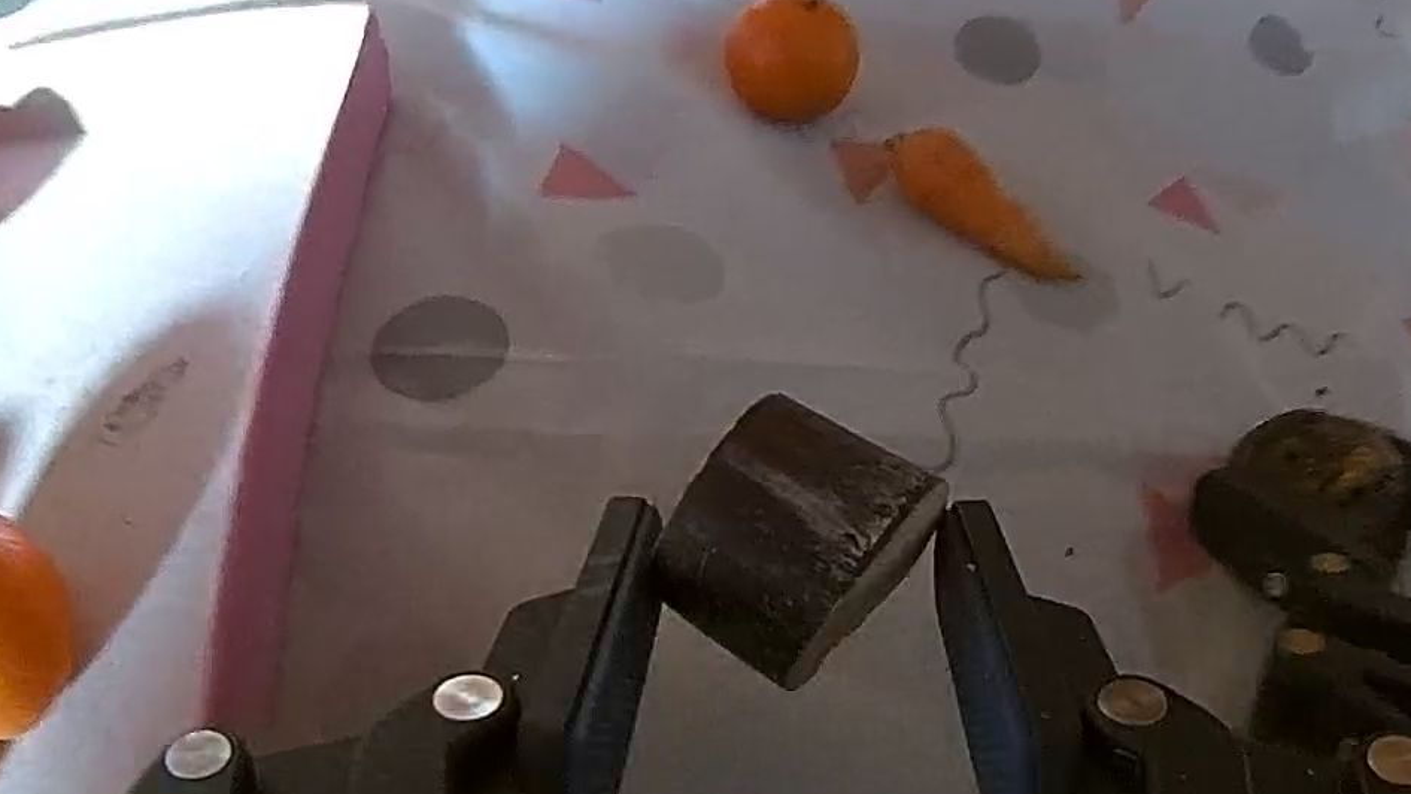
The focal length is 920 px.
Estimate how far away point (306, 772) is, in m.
0.068
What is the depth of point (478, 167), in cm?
22.5
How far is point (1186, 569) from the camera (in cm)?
17.1
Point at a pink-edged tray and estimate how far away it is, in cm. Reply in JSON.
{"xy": [111, 375], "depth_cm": 16.0}
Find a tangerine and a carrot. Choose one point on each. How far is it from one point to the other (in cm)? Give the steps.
Tangerine: pixel (789, 51), depth ~ 24.7 cm
Carrot: pixel (938, 173), depth ~ 23.7 cm
Offset across the image ~ 5.2 cm
Depth offset = 24.7 - 23.7 = 1.0 cm
Distance = sqrt(offset across the image**2 + depth offset**2) = sqrt(5.2**2 + 1.0**2) = 5.3 cm
